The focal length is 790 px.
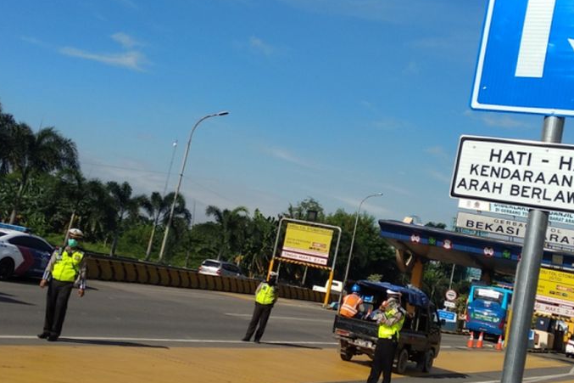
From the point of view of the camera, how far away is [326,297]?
47608 mm

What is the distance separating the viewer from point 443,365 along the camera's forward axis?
77.7 ft

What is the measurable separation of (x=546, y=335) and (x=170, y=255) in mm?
38617

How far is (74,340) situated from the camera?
13.9 metres

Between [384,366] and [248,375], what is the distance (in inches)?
100

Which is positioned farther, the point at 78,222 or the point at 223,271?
the point at 78,222

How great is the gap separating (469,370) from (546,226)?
21.0m

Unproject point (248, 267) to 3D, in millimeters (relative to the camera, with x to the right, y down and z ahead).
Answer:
(-3560, 7192, 74476)

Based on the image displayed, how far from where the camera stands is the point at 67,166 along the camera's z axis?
5119cm

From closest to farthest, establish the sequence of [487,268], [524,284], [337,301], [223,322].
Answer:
[524,284] → [223,322] → [337,301] → [487,268]

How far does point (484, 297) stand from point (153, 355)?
3997 centimetres

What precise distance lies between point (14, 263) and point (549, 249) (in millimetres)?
33751

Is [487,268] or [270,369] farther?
[487,268]

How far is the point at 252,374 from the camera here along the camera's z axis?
44.8 ft

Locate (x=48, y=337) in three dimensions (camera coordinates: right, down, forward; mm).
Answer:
(-3924, 2410, 13199)

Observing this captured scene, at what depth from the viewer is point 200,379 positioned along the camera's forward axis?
39.4 ft

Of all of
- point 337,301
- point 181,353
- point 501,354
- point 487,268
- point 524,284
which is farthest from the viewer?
point 487,268

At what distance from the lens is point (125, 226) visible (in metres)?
63.5

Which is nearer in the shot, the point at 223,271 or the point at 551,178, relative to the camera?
the point at 551,178

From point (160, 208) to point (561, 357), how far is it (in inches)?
1244

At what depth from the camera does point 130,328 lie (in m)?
17.8

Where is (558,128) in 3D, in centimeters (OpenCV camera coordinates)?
(128, -29, 367)

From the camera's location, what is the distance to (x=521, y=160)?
363 cm
